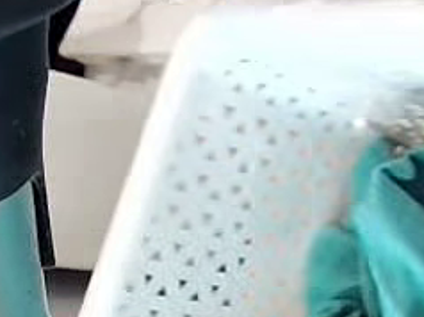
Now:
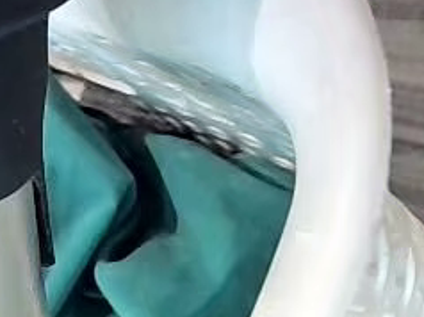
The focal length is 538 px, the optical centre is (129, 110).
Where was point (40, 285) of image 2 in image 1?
on the gripper
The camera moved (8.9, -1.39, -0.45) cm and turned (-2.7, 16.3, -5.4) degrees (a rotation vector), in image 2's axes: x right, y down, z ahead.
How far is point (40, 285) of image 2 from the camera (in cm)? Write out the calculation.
In image 1: it moves with the camera, so can't triangulate
Estimated depth ≈ 6.5 cm
